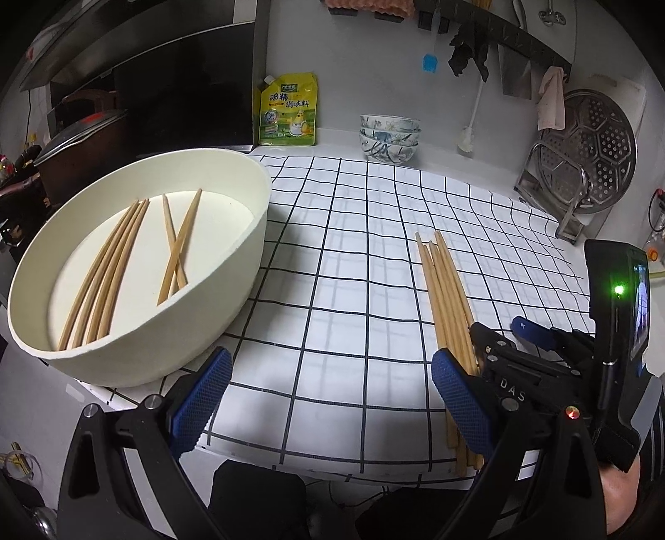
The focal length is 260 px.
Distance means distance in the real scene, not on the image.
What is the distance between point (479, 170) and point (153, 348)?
70.7 centimetres

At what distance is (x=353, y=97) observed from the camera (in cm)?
46.3

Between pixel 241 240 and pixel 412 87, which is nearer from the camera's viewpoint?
pixel 241 240

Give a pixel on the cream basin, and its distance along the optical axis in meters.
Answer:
(233, 291), 0.156 meters

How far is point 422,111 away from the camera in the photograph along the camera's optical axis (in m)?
0.464

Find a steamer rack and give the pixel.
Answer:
(590, 162)

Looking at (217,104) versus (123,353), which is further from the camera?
(217,104)

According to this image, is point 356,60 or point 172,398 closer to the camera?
point 172,398

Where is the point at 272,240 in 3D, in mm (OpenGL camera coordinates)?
(-65, 42, -271)

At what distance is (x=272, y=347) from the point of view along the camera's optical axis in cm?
18.3

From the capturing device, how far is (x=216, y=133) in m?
0.462

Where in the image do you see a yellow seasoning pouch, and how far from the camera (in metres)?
(289,112), 0.474 metres

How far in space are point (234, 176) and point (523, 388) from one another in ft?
1.062

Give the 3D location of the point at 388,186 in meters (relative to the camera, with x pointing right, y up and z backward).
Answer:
(0.093, 0.151, -0.391)

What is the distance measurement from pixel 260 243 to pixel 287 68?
0.506 m

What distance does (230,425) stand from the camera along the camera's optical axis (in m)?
0.132

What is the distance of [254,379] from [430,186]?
0.403 meters

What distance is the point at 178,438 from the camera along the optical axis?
0.186ft

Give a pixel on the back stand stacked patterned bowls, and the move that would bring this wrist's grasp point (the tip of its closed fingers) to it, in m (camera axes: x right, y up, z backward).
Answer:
[390,137], offset (0.104, 0.287, -0.267)

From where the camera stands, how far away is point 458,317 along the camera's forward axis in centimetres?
21.4

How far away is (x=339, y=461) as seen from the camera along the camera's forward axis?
126 millimetres
